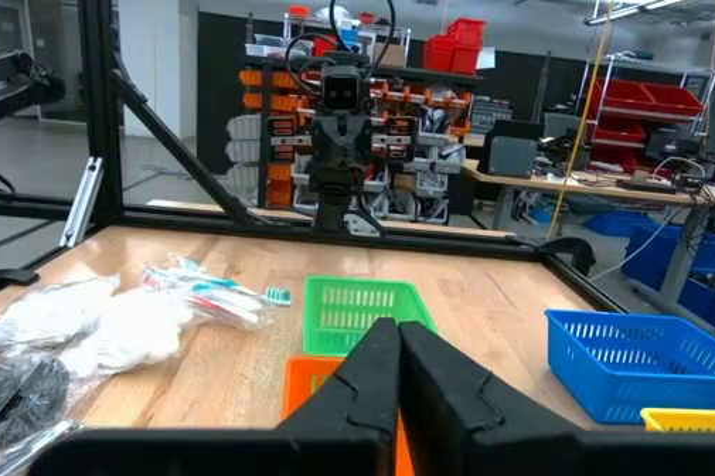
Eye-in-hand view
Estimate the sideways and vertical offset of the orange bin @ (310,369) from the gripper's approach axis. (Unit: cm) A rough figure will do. Move the gripper 4 cm to the left and 14 cm down.
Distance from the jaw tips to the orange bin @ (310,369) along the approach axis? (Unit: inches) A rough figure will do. Approx. 7 in.
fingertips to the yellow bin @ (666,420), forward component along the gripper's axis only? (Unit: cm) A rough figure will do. Estimated 16 cm.
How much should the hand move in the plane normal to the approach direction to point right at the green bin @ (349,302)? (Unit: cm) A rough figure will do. The sideways and vertical offset from the gripper's axis to the green bin @ (349,302) is 1 cm to the left and 16 cm down.
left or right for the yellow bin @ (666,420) That's right.
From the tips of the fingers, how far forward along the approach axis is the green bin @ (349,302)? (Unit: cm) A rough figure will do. Looks like 35 cm.
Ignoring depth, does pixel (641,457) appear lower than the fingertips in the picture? Yes.
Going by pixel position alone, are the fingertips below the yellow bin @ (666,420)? No.
